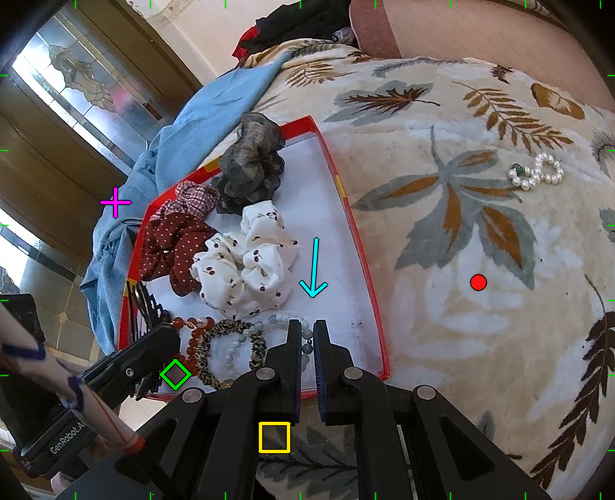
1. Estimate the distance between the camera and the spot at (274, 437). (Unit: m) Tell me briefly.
That's 0.130 m.
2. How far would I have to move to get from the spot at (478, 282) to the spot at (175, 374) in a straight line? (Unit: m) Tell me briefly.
Around 0.255 m.
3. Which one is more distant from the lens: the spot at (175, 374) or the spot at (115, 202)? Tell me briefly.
The spot at (115, 202), I'd say.
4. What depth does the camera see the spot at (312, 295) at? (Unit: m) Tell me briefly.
I'd estimate 0.159 m.
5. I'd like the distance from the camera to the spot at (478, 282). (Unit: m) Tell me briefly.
That's 0.123 m.
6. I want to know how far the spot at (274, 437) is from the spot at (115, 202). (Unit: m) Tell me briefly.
About 0.542 m apart.
